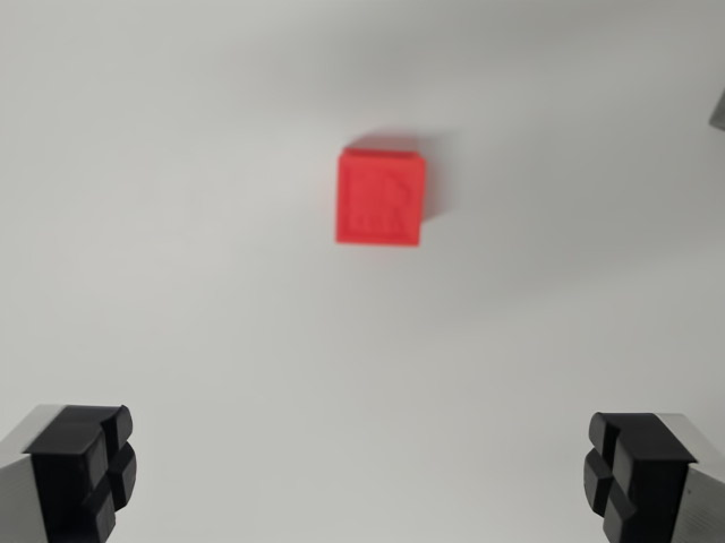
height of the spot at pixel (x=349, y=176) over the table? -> approximately 5.0cm
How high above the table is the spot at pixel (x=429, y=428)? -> approximately 0.0cm
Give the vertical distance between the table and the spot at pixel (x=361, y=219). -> approximately 5.0cm
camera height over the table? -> approximately 40.5cm
